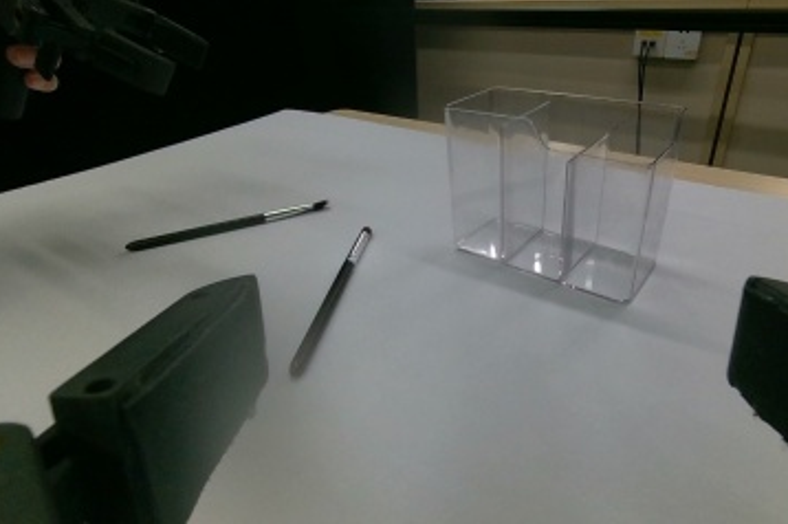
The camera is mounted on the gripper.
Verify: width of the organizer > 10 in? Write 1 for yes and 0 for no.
0
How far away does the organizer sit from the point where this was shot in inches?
10.1
